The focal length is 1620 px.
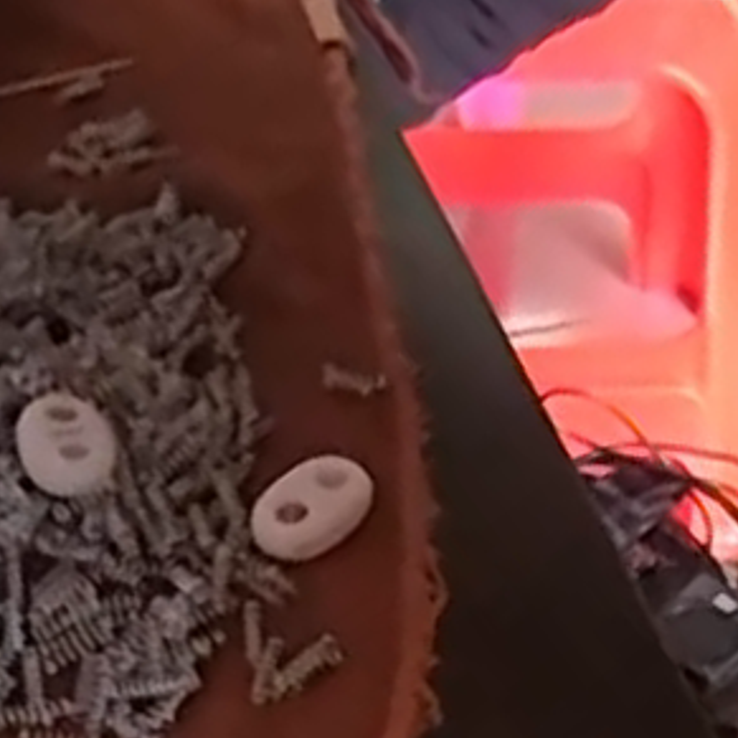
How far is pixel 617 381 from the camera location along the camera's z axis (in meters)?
1.201

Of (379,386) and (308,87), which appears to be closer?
(379,386)

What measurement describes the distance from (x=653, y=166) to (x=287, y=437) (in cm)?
127.7

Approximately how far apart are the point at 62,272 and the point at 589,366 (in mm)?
905

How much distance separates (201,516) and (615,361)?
3.150 ft

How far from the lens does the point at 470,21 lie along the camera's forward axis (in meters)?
1.000

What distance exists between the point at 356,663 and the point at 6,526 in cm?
6.2

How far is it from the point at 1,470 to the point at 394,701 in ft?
0.261

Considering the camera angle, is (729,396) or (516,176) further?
(516,176)

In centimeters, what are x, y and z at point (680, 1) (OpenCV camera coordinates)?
(20.3, -23.7, 108.2)

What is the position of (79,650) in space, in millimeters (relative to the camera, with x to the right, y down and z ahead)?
(-44, 43, 248)

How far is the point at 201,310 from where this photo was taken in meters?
0.311

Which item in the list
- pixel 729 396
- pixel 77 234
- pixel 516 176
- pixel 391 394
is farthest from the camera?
pixel 516 176

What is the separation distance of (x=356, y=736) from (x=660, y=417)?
1004mm

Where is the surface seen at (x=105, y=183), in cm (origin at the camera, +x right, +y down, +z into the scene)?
(-5.5, -3.8, 34.7)

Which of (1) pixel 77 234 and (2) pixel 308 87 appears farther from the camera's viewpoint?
(2) pixel 308 87

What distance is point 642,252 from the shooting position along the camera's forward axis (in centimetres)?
155.3

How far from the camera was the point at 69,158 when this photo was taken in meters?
0.354

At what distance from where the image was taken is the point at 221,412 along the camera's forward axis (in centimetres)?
28.5

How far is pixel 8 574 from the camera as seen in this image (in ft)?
0.849

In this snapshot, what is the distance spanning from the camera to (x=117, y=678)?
24.1cm

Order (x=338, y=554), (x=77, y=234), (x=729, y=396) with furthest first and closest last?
(x=729, y=396), (x=77, y=234), (x=338, y=554)

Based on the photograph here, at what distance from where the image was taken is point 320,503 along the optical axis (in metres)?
0.267
